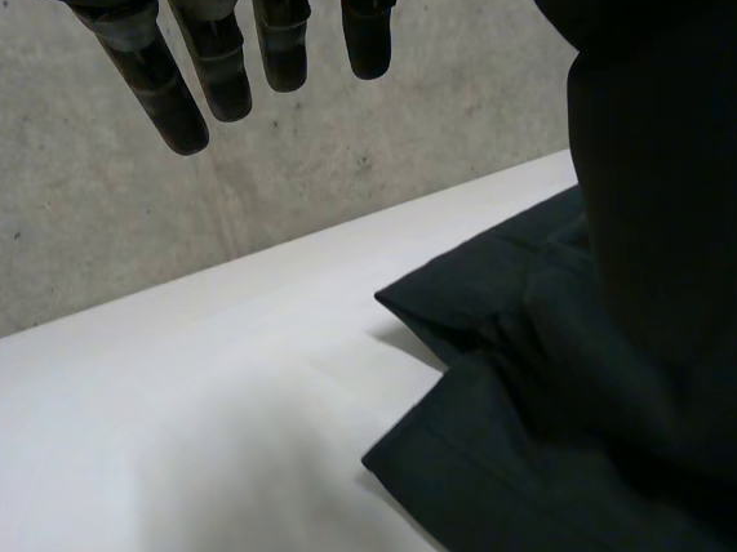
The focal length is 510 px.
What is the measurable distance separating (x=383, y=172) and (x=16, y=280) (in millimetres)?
469

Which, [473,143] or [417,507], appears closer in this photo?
[417,507]

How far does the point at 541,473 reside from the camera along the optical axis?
201mm

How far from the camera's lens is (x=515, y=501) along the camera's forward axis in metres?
0.193

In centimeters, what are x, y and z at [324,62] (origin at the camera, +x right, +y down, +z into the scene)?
(-5.8, -28.1, 66.1)

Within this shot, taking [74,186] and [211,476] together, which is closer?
[211,476]

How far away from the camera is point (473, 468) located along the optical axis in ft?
0.681

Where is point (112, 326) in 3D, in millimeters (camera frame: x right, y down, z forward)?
(-252, 50, 505)

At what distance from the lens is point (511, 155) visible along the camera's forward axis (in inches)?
33.19

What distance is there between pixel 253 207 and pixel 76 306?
0.769 ft

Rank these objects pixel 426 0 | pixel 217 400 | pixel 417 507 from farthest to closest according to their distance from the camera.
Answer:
pixel 426 0, pixel 217 400, pixel 417 507

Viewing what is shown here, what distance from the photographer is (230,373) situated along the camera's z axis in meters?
0.360

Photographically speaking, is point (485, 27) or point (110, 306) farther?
point (485, 27)

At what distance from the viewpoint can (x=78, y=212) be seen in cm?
56.8

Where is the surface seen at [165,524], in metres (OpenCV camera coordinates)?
(-0.094, 0.116, 0.239)

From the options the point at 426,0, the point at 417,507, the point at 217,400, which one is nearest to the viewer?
the point at 417,507

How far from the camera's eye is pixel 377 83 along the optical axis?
701 mm

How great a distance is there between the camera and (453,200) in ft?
2.347

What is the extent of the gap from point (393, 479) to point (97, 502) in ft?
0.525

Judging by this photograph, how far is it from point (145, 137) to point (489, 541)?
0.561 meters

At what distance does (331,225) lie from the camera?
715 mm

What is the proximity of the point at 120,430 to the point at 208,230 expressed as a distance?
1.162ft

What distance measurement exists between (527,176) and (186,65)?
1.650ft
